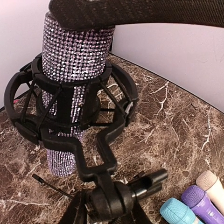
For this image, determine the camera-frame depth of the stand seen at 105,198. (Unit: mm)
61 mm
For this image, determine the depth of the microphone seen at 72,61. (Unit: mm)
79 mm
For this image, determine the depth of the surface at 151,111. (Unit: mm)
428 mm
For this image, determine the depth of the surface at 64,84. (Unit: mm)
86 mm
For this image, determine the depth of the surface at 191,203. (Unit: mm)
235 mm
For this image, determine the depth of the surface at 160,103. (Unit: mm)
454 mm
